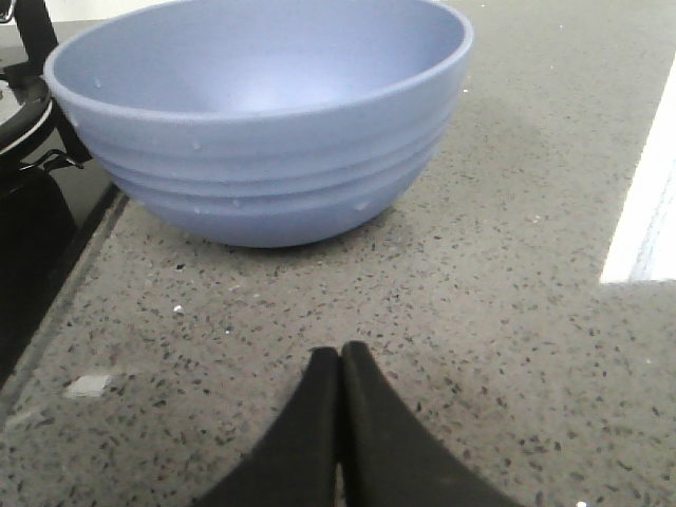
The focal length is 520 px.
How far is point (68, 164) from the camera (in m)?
0.26
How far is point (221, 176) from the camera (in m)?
0.15
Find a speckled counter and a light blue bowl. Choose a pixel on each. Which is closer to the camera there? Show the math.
Speckled counter: pixel (475, 318), depth ≈ 17.4 cm
Light blue bowl: pixel (265, 127), depth ≈ 13.2 cm
Comparison: 13.2 < 17.4
Answer: light blue bowl
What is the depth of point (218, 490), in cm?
6.5
